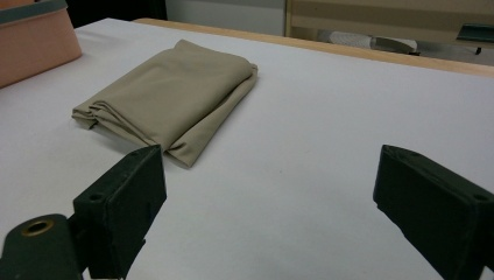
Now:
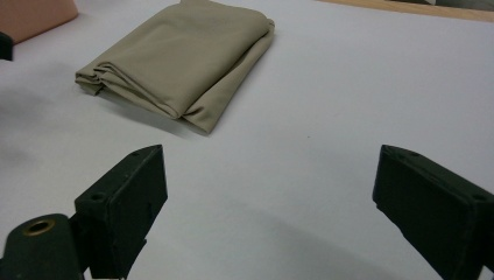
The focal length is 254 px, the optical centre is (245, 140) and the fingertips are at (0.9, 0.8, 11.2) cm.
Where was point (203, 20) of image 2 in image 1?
[192, 64]
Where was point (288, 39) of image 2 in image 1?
[270, 81]
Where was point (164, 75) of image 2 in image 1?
[153, 113]
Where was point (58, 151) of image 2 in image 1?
[49, 180]
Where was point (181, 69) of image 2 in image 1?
[168, 108]
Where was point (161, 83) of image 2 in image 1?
[149, 120]
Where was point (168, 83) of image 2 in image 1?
[155, 121]
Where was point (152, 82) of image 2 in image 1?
[140, 119]
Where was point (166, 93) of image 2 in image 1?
[152, 130]
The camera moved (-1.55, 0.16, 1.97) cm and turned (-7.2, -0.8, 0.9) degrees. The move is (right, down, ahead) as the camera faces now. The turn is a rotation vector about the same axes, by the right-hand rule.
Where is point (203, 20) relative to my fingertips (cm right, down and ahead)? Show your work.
Match in image 1: (192, 64)
Lens distortion: small
Corrected for the turn = (192, 64) rotated by (7.2, 0.8, -0.9) degrees = (192, 29)
Shift in x = 192 - 203 = -11 px
Pixels from centre = 192 - 245 = -53 px
Depth = (focal length * move right - pixels from centre * move ahead) / shift = (254 * (-1.55) - (-53) * 1.97) / (-11) = (-393.7 - (-104.41)) / (-11) = -289.29 / (-11) = 26.3 cm
Right of the camera: about -4.5 cm
Down from the camera: about -12.6 cm
From the fingertips = (right, down, depth) - fingertips = (-4.5, -12.6, 26.3) - (0.9, 0.8, 11.2) = (-5.4, -13.4, 15.1) cm
Between the fingers? no
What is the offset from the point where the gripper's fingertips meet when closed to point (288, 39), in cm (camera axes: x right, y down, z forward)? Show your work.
Match in image 1: (270, 81)
Lens distortion: small
Corrected for the turn = (270, 81) rotated by (7.2, 0.8, -0.9) degrees = (273, 46)
Shift in x = 273 - 288 = -15 px
Pixels from centre = 273 - 245 = 28 px
Depth = (focal length * move right - pixels from centre * move ahead) / shift = (254 * (-1.55) - 28 * 1.97) / (-15) = (-393.7 - 55.16) / (-15) = -448.86 / (-15) = 29.9 cm
Right of the camera = (x - centre x) * depth / focal length = (288 - 245) * 29.9 / 254 = 5.1 cm
Down from the camera = (y - centre y) * depth / focal length = (39 - 140) * 29.9 / 254 = -11.9 cm
From the fingertips = (right, down, depth) - fingertips = (5.1, -11.9, 29.9) - (0.9, 0.8, 11.2) = (4.2, -12.7, 18.7) cm
Between the fingers? no
